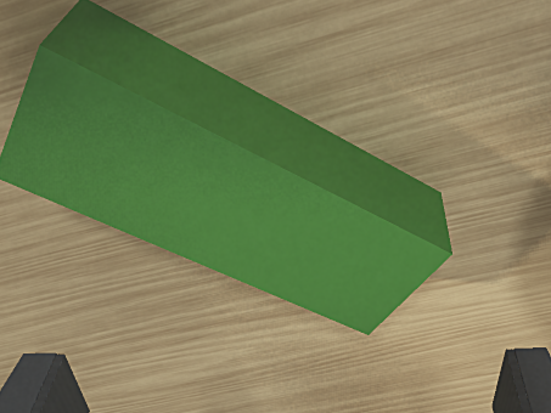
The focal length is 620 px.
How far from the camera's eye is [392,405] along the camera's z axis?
28.7 centimetres

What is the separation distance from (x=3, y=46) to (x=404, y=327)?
174mm

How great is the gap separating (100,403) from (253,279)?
0.147 metres

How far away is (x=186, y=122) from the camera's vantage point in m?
0.163

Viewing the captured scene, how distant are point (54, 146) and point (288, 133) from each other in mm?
63

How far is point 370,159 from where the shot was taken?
0.197 metres

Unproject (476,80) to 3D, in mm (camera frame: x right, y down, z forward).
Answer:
(60, -38, 180)

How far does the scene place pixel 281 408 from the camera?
11.63 inches

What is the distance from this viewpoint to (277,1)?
17.2 cm

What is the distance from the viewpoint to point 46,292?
0.256 metres

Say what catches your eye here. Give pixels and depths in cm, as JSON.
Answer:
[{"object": "block", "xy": [218, 173], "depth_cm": 17.2}]

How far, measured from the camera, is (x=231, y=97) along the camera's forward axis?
0.180 metres

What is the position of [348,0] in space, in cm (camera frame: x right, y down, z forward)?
(2.0, -5.6, 16.9)

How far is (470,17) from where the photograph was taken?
0.552ft
